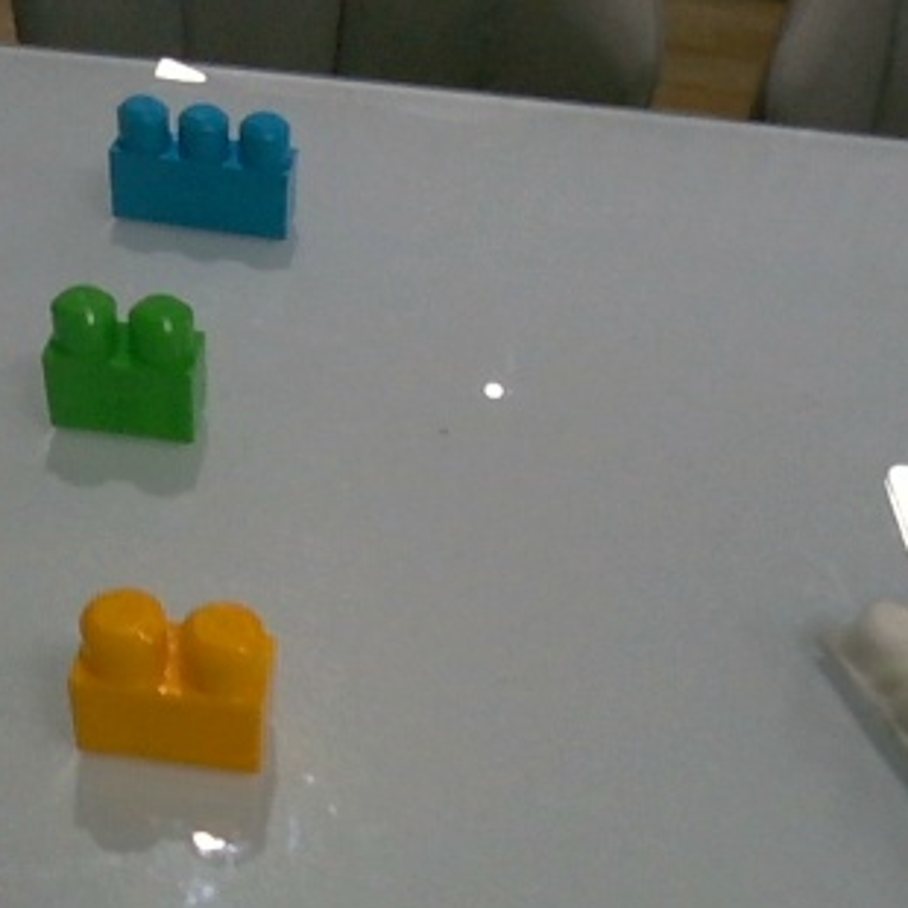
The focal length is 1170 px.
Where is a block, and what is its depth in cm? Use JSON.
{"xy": [209, 180], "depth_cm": 62.1}
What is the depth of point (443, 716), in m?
0.431
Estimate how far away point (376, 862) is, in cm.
38.8
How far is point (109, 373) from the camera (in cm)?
49.5
